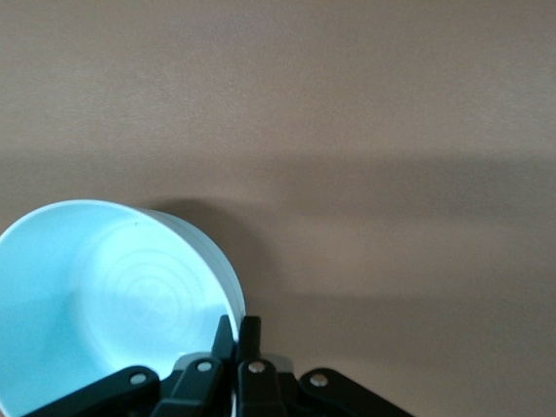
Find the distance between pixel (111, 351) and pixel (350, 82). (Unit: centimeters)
18.0 cm
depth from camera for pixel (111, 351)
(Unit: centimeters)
19.3 cm
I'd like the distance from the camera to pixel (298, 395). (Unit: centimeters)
11.1 cm
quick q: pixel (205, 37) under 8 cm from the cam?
no
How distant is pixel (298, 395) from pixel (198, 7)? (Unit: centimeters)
17.0 cm
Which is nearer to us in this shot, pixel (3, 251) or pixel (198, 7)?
pixel (3, 251)
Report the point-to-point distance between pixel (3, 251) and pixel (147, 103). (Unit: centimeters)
9.2 cm
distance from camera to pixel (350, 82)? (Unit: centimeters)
17.9 cm
